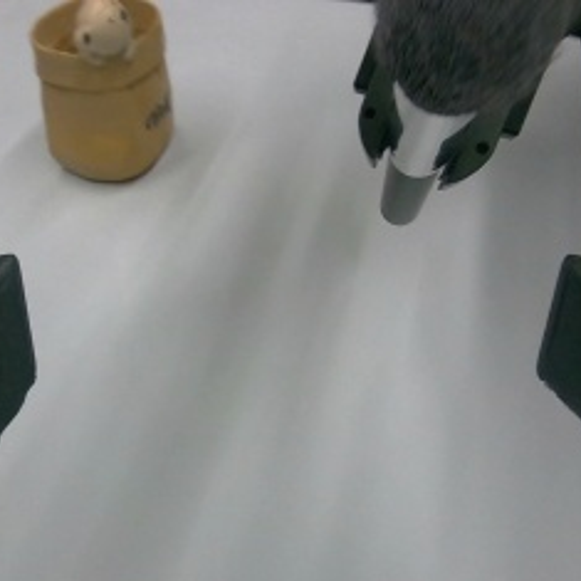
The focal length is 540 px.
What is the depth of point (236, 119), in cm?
36.9
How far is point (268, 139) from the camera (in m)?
0.355
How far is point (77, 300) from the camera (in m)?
0.273
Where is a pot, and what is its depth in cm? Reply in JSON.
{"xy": [100, 95], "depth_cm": 28.3}
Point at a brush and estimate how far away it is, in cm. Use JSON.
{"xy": [433, 85], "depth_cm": 14.2}
